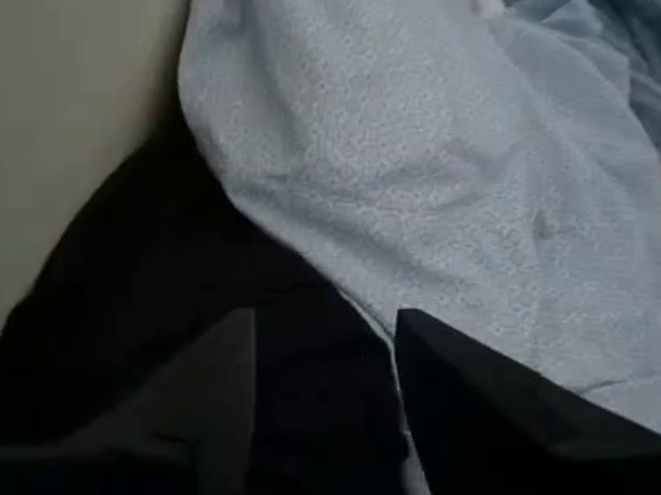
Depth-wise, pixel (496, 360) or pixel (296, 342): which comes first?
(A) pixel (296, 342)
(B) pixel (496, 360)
B
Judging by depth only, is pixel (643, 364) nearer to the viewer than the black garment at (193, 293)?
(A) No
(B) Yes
A
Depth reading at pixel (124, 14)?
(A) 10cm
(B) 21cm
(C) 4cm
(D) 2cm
B
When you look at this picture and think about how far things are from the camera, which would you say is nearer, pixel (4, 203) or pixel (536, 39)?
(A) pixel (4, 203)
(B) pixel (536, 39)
A
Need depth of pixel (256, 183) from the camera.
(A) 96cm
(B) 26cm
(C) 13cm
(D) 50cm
B
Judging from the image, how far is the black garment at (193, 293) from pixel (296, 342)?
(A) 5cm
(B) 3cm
A
